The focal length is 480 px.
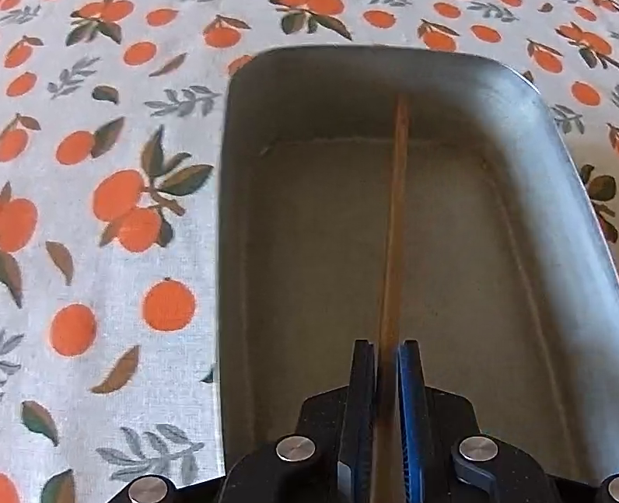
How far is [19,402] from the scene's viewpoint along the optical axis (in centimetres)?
15.3

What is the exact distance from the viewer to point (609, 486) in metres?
0.061

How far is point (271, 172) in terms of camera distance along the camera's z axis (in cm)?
20.5

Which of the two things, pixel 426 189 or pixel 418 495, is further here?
pixel 426 189

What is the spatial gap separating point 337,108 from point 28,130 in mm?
164

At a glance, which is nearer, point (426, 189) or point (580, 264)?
point (580, 264)

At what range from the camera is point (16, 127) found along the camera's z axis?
0.715 feet

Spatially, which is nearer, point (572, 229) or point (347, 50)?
point (572, 229)

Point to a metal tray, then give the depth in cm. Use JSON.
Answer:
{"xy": [584, 205], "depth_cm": 14.2}

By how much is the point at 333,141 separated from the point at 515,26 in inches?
7.13

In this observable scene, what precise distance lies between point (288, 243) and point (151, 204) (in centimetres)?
6.3

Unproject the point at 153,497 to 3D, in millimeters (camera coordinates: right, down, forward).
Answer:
(-28, 41, 71)

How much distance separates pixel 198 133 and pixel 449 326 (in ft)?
0.465

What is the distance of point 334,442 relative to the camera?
0.087 meters

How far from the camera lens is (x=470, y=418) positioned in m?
0.088

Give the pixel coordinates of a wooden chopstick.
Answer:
(394, 214)

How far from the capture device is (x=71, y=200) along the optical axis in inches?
7.77

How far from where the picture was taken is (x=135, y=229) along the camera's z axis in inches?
7.52

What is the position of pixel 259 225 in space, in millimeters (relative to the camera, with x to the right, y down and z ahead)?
(-20, -11, 193)
